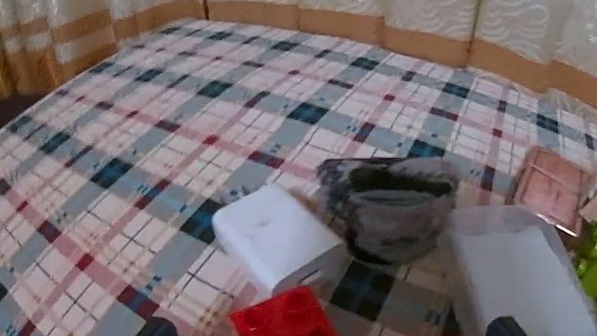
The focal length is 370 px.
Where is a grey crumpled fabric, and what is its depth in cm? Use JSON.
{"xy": [389, 207], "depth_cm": 14.9}
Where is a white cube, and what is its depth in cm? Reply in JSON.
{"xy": [280, 240], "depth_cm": 14.4}
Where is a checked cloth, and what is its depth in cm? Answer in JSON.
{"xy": [159, 140], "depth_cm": 22.0}
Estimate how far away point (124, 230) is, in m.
0.169
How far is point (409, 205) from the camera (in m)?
0.149
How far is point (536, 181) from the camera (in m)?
0.188
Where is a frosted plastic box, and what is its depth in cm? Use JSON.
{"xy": [522, 280], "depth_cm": 13.3}
